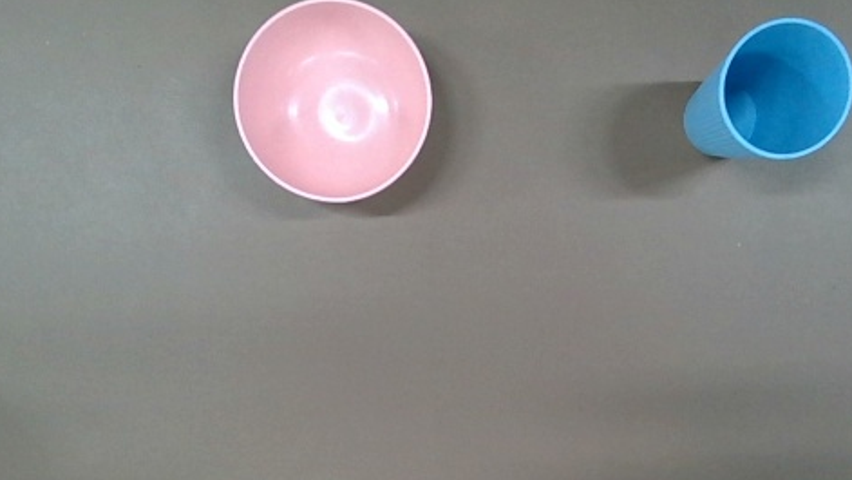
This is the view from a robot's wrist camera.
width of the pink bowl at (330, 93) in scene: 14cm
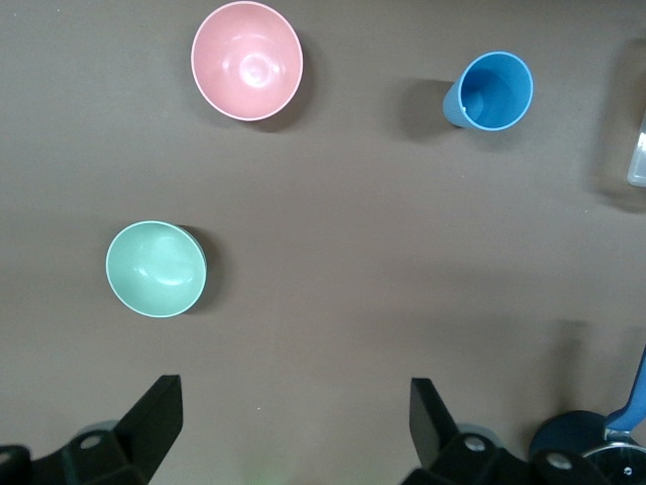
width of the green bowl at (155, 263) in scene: 13cm
